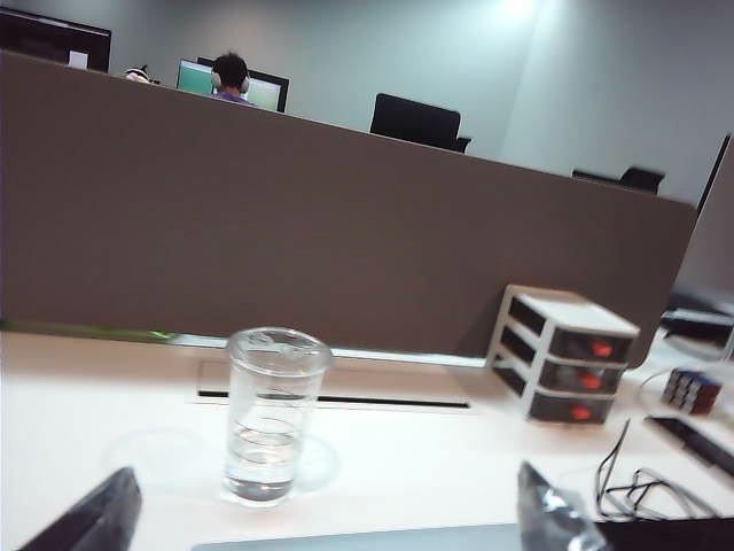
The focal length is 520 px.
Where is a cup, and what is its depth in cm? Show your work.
Position in the image: (274, 416)
Endpoints: (276, 501), (279, 328)
Apparent size = √((279 − 276)² + (501 − 328)²) = 173 px
Actual size ≈ 15.9 cm
Depth = focal length × actual size / apparent size = 520 × 15.9 / 173 = 47.8 cm
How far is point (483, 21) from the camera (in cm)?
376.9
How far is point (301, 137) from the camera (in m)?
0.677
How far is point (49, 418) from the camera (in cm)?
53.2
